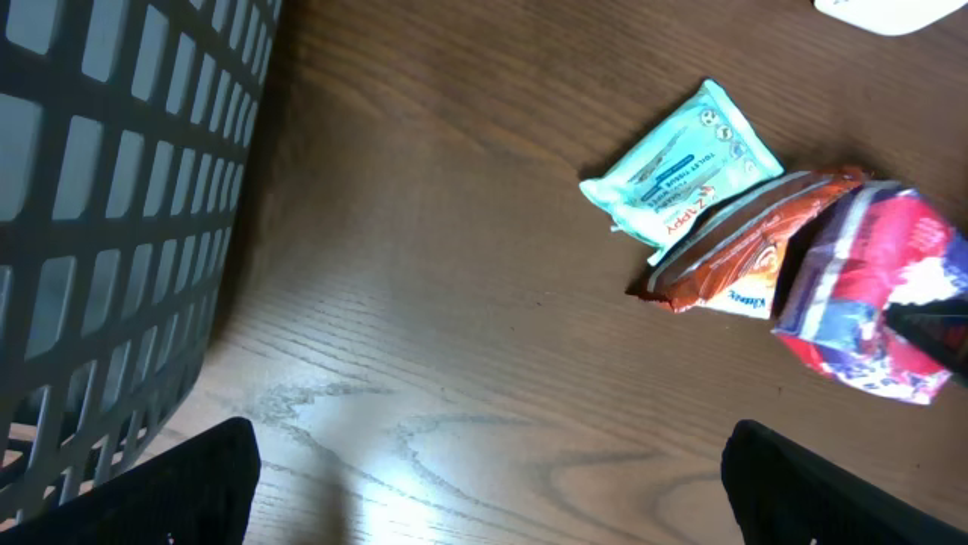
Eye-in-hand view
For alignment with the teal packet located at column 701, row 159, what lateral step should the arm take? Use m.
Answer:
0.147 metres to the right, more or less.
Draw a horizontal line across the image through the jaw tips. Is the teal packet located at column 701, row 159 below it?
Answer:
No.
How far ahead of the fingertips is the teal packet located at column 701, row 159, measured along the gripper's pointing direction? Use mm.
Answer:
It's 268 millimetres.
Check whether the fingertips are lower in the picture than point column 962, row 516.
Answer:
No.
